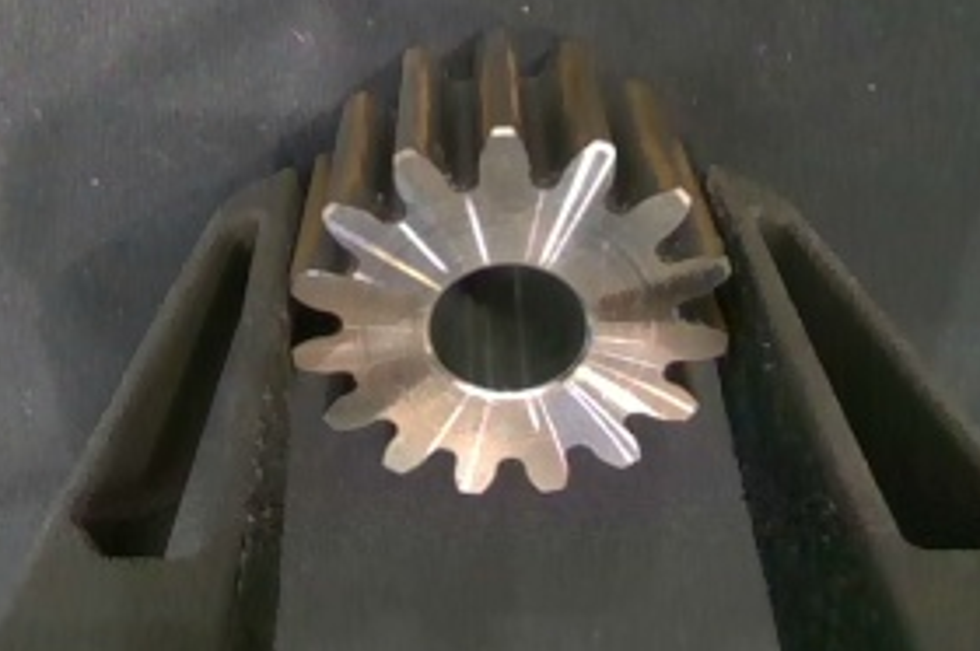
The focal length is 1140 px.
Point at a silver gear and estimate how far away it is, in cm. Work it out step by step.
Pixel: (509, 236)
Edge pixels: (320, 309), (677, 309)
Size in the image = 677 - 320 = 357 px
Physical size ~ 3.4 cm
Distance from the camera = focal length * physical size / size in the image = 1140 * 3.4 / 357 = 10.9 cm
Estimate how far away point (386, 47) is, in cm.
11.9
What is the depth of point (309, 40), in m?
0.119
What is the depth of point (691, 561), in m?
0.156
